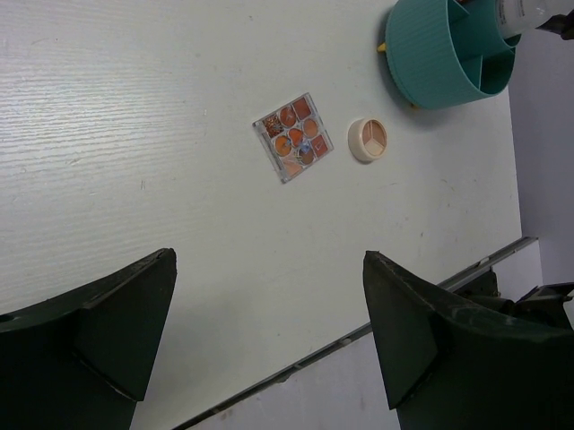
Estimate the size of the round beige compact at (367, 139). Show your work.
Real span: about 4.8 cm
Endpoints: (367, 118), (367, 161)
Apparent span = 161 - 118 = 43 px
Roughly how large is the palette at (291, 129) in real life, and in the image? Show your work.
Real span: about 6.5 cm
Endpoints: (280, 107), (309, 166)
Apparent span = sqrt((309 - 280)^2 + (166 - 107)^2) = 66 px
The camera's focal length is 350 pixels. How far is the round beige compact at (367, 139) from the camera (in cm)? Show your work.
Distance from the camera = focal length * real span / apparent span = 350 * 4.8 / 43 = 39.1 cm
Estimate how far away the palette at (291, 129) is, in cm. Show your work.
Distance from the camera = focal length * real span / apparent span = 350 * 6.5 / 66 = 34.5 cm
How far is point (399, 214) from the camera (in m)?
0.450
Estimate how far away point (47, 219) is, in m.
0.241
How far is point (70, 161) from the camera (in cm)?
24.8
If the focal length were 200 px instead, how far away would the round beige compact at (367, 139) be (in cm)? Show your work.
Distance from the camera = focal length * real span / apparent span = 200 * 4.8 / 43 = 22.3 cm
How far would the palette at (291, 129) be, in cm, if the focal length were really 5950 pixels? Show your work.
Distance from the camera = focal length * real span / apparent span = 5950 * 6.5 / 66 = 586.0 cm
